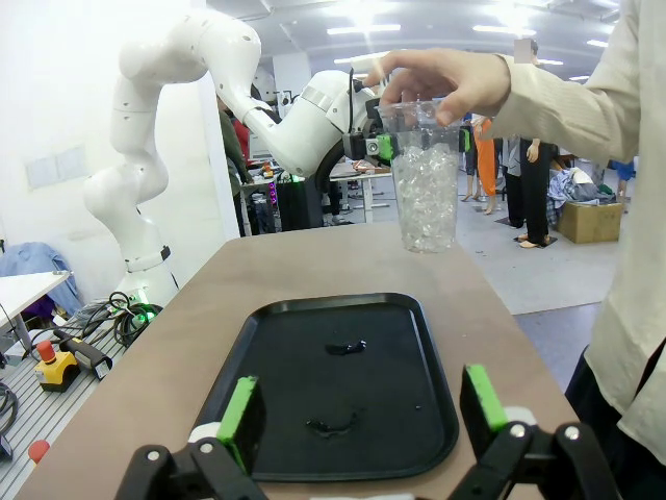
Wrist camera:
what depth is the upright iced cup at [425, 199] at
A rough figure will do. Approx. 0.4 meters
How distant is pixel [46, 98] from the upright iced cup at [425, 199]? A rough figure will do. Approx. 2.5 meters
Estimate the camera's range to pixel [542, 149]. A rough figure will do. Approx. 2.8 meters
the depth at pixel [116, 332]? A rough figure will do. Approx. 0.8 meters
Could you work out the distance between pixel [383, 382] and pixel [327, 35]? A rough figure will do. Approx. 5.4 meters
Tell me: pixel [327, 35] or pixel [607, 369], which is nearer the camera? Pixel [607, 369]
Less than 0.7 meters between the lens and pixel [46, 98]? No
